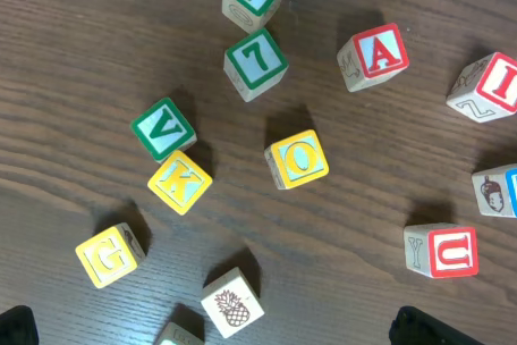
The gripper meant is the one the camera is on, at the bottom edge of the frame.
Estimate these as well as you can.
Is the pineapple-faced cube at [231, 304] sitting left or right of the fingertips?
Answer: Right
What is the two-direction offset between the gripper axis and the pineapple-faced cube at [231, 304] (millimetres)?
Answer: 14 mm right, 88 mm down
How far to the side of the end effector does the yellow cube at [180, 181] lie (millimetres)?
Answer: 18 mm left
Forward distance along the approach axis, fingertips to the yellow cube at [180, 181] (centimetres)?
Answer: 13.8 cm
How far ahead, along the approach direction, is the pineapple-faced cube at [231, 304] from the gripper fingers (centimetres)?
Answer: 10.5 cm
